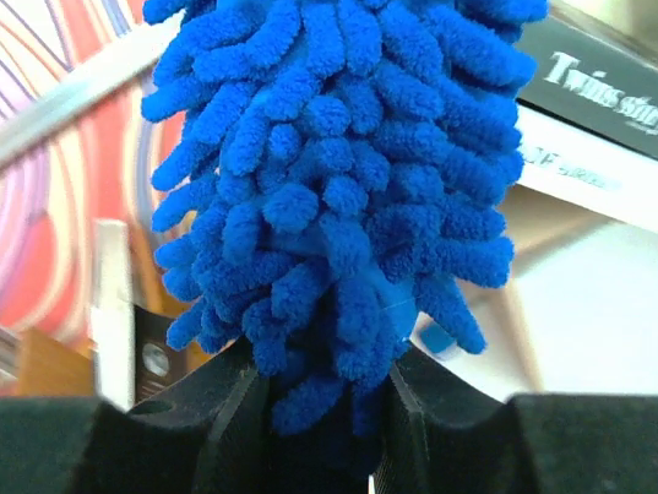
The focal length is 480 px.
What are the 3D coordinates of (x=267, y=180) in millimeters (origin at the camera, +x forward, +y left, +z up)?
(100, 13, 14)

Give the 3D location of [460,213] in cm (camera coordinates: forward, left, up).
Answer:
(10.1, -2.7, 0.7)

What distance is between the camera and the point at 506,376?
56.0 cm

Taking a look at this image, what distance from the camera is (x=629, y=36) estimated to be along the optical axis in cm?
40.5

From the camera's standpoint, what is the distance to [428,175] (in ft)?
0.315

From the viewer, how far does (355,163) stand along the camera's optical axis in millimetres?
96

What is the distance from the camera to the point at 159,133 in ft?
1.989

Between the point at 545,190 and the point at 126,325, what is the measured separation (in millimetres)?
353

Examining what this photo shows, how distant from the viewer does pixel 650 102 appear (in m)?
0.259

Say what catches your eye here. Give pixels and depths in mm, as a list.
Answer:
- duster (329,173): 95 mm

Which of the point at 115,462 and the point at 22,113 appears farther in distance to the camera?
the point at 22,113

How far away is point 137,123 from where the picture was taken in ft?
1.934

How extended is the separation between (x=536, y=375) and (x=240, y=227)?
1.741 ft

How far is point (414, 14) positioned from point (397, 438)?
80 millimetres

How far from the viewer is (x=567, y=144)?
264mm

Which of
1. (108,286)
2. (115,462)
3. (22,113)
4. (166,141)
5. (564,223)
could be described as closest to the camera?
(115,462)

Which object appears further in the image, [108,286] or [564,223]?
[108,286]

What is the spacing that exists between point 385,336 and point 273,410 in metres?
0.029
